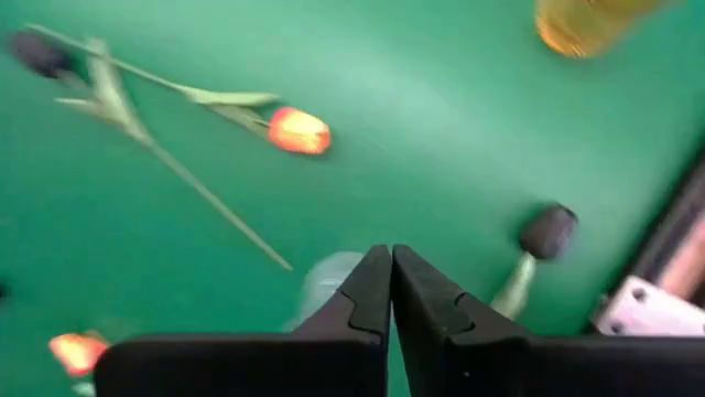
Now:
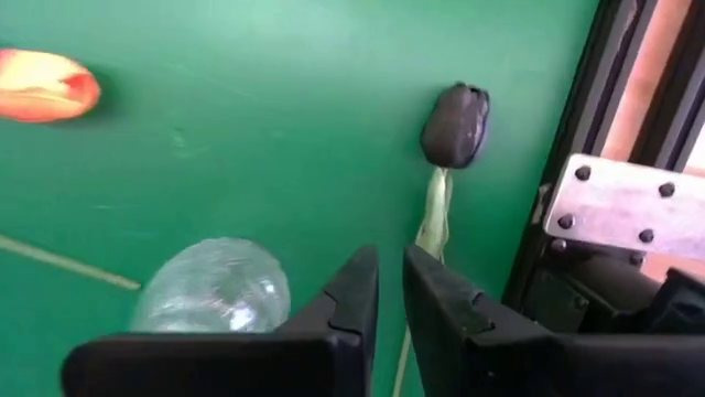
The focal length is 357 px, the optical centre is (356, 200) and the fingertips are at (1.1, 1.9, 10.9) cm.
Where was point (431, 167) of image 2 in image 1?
[521, 251]
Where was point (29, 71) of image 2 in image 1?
[302, 123]
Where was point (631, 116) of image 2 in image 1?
[690, 265]
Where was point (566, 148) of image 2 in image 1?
[629, 269]
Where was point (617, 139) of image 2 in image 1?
[674, 278]
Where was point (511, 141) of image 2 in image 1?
[585, 254]
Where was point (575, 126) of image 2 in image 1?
[641, 255]
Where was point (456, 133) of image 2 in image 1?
[546, 235]
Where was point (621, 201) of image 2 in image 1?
[669, 328]
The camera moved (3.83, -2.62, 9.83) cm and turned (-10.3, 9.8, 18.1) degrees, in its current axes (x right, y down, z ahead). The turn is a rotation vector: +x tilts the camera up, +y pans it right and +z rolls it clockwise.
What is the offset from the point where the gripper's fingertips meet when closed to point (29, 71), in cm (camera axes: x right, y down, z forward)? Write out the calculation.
Same point in image 1: (302, 123)
Lens distortion: small
Corrected for the turn = (302, 123) rotated by (10.3, -9.8, -18.1) degrees = (199, 81)
Parallax in x = 199 − 29 = 170 px
Pixels from centre = 199 − 356 = -157 px
Depth = (focal length × move right − pixels from centre × move ahead) / parallax = (357 × 3.83 − (-157) × 9.83) / 170 = (1367.31 − (-1543.31)) / 170 = 2910.62 / 170 = 17.1 cm
Right of the camera ≈ -15.9 cm
Down from the camera ≈ -6.3 cm
Offset = (right, down, depth) − fingertips = (-15.9, -6.3, 17.1) − (1.1, 1.9, 10.9) = (-17.0, -8.2, 6.2) cm
Between the fingers? no
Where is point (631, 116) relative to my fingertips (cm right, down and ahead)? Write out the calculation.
Same point in image 1: (690, 265)
Lens distortion: small
Corrected for the turn = (690, 265) rotated by (10.3, -9.8, -18.1) degrees = (587, 112)
Parallax in x = 587 − 631 = -44 px
Pixels from centre = 587 − 356 = 231 px
Depth = (focal length × move right − pixels from centre × move ahead) / parallax = (357 × 3.83 − 231 × 9.83) / (-44) = (1367.31 − 2270.73) / (-44) = -903.42 / (-44) = 20.5 cm
Right of the camera ≈ 16.0 cm
Down from the camera ≈ -4.9 cm
Offset = (right, down, depth) − fingertips = (16.0, -4.9, 20.5) − (1.1, 1.9, 10.9) = (14.9, -6.8, 9.6) cm
Between the fingers? no
